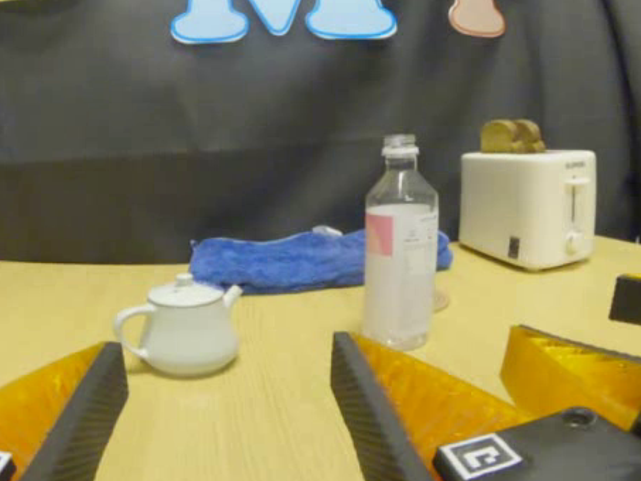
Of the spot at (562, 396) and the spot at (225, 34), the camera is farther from the spot at (225, 34).
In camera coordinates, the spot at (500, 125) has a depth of 607 mm.
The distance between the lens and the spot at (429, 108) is 729 mm.
